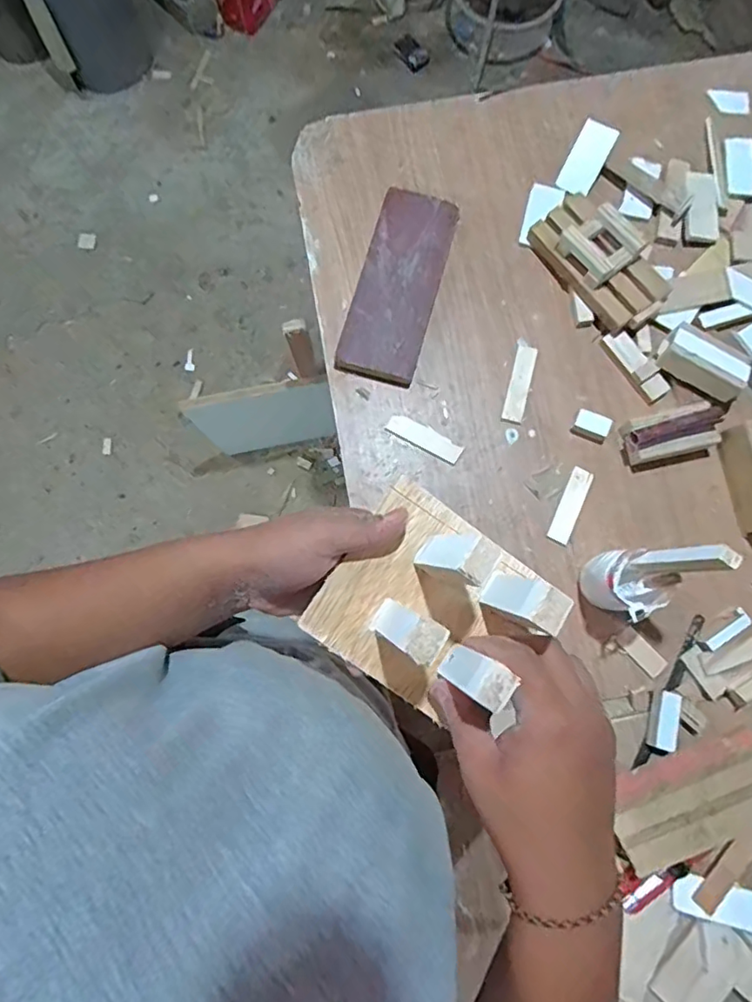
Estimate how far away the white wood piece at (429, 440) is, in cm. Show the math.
Opposite edges: (389, 420), (460, 456)
Real size ≈ 9.4 cm
Size in pixels = sqrt((460 - 389)^2 + (456 - 420)^2) = 80 px
Focal length ≈ 550 px
Distance from the camera = focal length * real size / size in pixels = 550 * 9.4 / 80 = 64.6 cm
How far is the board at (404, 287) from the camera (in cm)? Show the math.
Opposite edges: (423, 194), (368, 378)
Real size ≈ 23.2 cm
Size in pixels = sqrt((423 - 368)^2 + (378 - 194)^2) = 192 px
Distance from the camera = focal length * real size / size in pixels = 550 * 23.2 / 192 = 66.5 cm
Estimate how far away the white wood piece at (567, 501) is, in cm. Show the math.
Opposite edges: (584, 470), (555, 542)
Real size ≈ 8.9 cm
Size in pixels = sqrt((584 - 555)^2 + (542 - 470)^2) = 78 px
Distance from the camera = focal length * real size / size in pixels = 550 * 8.9 / 78 = 62.8 cm
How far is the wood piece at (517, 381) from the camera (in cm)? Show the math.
Opposite edges: (528, 345), (510, 422)
Real size ≈ 9.5 cm
Size in pixels = sqrt((528 - 510)^2 + (422 - 345)^2) = 79 px
Distance from the camera = focal length * real size / size in pixels = 550 * 9.5 / 79 = 66.1 cm
